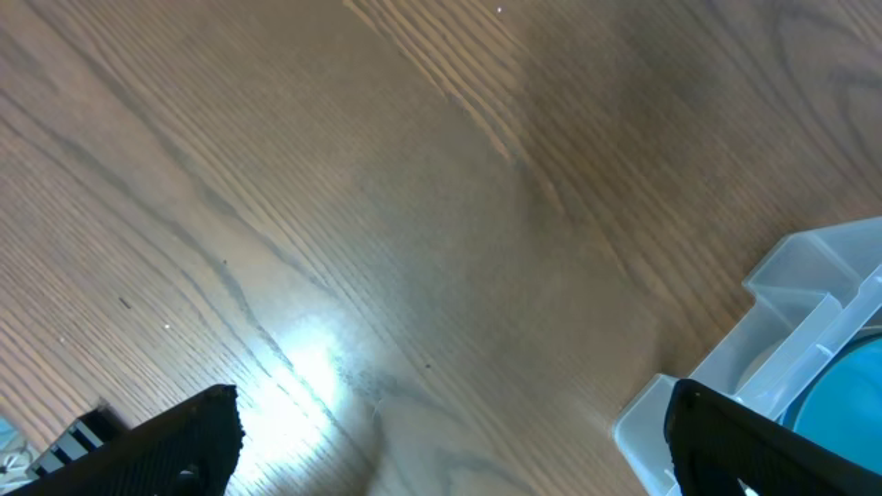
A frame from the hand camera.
### Is the container @ [813, 284] within a radius of 780 mm around the gripper fingertips? Reply YES or NO.
YES

